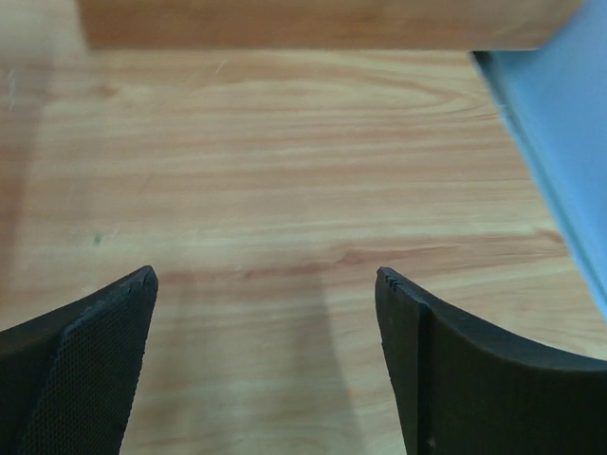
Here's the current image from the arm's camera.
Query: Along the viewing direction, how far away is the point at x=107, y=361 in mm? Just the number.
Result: 104
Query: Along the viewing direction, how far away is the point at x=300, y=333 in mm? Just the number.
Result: 189
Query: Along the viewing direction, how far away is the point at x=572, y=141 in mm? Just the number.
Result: 335
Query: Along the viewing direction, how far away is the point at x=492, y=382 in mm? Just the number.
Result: 69
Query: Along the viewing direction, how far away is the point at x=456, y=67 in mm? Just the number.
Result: 309
